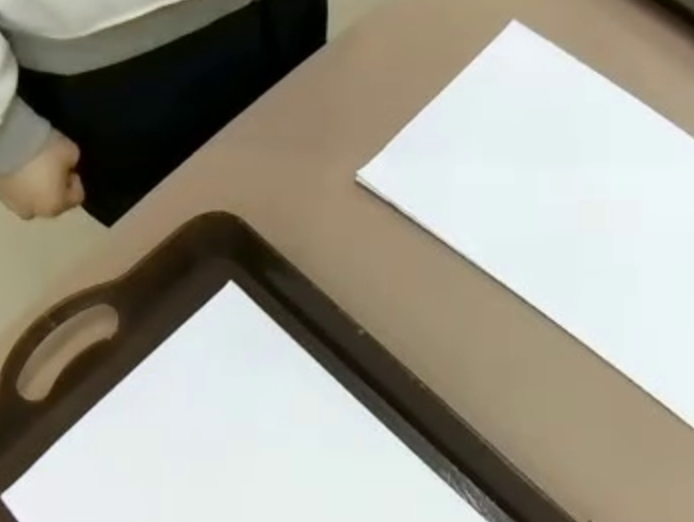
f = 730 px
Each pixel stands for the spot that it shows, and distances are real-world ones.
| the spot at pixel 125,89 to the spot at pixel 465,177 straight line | 302mm. |
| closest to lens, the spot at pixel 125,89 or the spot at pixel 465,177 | The spot at pixel 465,177. |
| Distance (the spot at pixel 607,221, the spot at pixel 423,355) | 172mm. |
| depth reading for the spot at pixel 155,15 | 541mm. |
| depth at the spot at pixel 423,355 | 459mm. |
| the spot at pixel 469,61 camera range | 567mm. |
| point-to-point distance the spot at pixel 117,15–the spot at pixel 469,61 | 279mm. |
